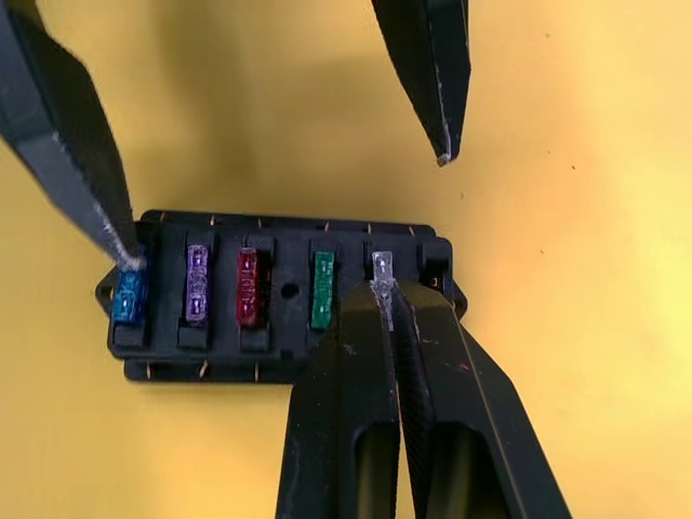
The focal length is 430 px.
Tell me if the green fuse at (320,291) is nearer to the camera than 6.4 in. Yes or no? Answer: Yes.
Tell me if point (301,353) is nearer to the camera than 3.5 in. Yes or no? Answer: No.
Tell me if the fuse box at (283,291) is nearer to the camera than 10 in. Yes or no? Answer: Yes.
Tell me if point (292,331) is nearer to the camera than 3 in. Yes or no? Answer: No.
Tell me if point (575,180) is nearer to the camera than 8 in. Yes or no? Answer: Yes.
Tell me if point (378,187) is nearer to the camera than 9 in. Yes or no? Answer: Yes.
